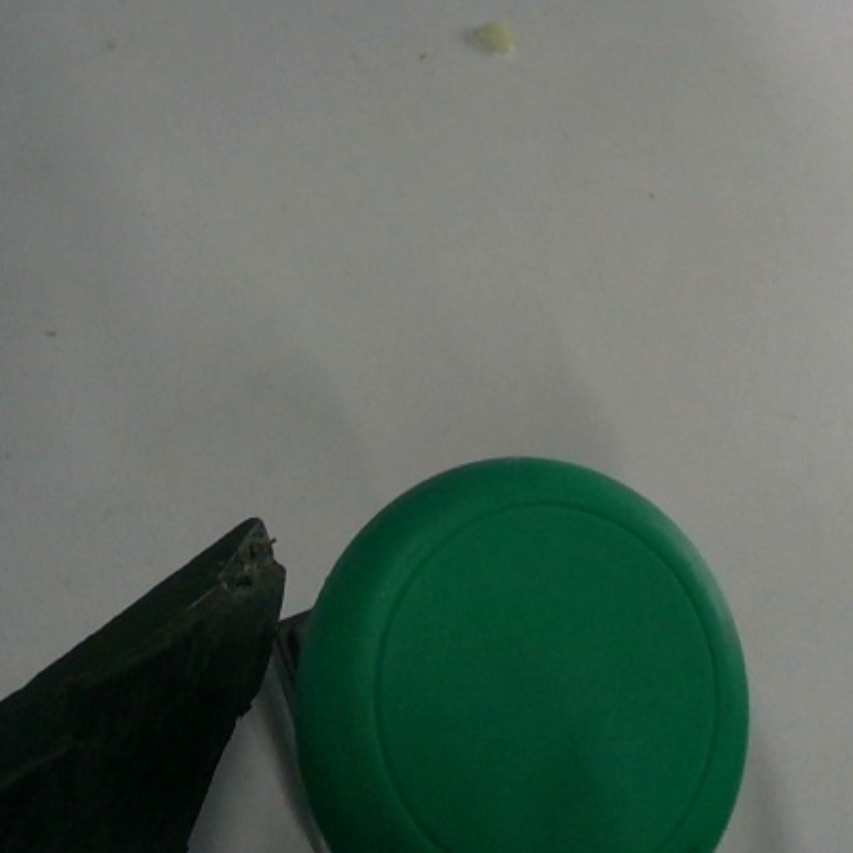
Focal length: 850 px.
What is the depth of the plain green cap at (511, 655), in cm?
8.3
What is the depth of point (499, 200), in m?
0.190
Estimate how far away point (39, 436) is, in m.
0.136
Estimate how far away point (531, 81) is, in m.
0.209
